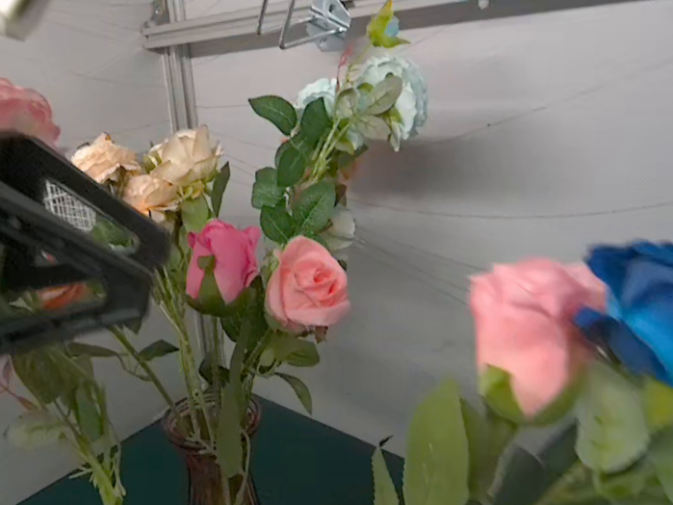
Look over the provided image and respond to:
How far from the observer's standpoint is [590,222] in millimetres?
729

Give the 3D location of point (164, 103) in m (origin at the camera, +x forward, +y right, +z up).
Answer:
(1.047, -0.290, 0.233)

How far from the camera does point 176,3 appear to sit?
101.1cm

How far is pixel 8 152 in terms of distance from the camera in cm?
22.2

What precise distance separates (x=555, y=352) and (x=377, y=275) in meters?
0.61

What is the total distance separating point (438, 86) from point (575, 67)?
14.1 cm

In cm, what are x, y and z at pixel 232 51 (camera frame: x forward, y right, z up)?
(95.7, -16.0, 28.0)

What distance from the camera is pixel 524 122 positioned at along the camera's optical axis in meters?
0.74

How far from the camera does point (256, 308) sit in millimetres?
445

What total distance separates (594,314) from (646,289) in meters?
0.03

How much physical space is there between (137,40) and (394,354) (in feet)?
1.94

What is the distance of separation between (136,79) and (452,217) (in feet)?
1.74

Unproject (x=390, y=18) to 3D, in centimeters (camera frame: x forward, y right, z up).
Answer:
(64.0, 4.2, 20.5)

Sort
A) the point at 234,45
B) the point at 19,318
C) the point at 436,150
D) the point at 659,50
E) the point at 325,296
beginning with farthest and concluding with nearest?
the point at 234,45
the point at 436,150
the point at 659,50
the point at 325,296
the point at 19,318

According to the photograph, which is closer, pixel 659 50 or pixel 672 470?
pixel 672 470

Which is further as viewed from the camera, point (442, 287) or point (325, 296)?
point (442, 287)

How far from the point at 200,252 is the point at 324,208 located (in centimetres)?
21.3

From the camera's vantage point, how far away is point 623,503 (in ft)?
0.93

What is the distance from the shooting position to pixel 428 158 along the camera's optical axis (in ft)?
2.67

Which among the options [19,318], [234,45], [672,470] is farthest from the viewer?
[234,45]

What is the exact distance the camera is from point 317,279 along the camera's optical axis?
0.43 m

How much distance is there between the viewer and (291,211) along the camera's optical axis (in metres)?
0.64

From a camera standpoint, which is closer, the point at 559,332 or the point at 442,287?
the point at 559,332
